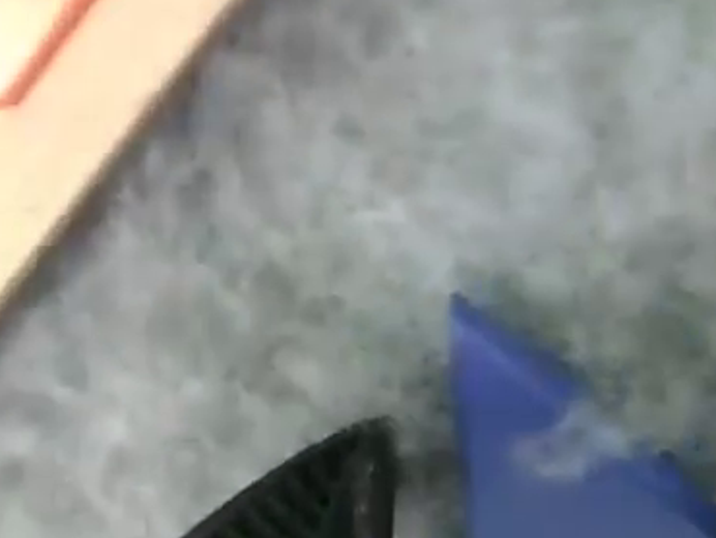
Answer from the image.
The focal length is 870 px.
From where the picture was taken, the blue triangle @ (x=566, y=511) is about 4.4in away.
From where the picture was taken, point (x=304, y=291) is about 4.2in away.
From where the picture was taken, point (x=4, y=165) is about 3.8in away.
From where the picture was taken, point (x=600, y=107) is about 3.8in away.
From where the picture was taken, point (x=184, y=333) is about 4.4in away.
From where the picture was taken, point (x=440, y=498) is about 4.6in away.
